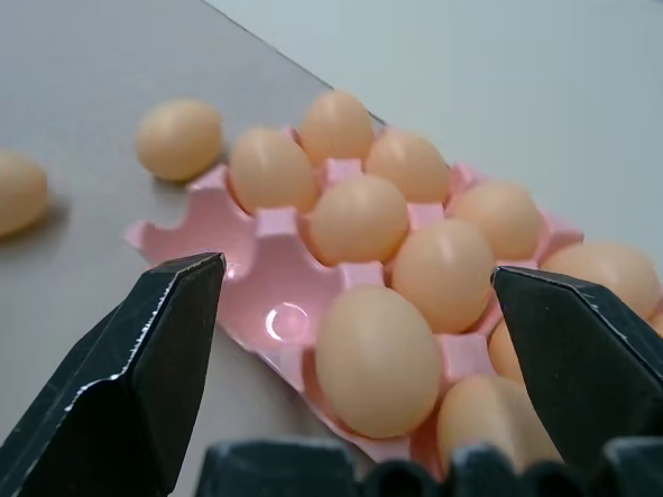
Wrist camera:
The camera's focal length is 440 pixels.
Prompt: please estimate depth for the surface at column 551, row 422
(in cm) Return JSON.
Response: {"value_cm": 8.1}

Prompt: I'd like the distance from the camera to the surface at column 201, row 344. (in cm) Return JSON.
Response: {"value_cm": 8.4}

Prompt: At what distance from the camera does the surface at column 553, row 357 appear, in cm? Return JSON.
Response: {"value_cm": 8.0}

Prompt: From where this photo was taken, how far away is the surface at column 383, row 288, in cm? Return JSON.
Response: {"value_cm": 15.0}

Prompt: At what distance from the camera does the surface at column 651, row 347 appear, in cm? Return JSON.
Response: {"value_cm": 6.4}

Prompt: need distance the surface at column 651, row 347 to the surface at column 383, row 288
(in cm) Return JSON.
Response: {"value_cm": 9.1}

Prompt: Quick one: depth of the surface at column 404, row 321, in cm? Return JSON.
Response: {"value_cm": 13.7}

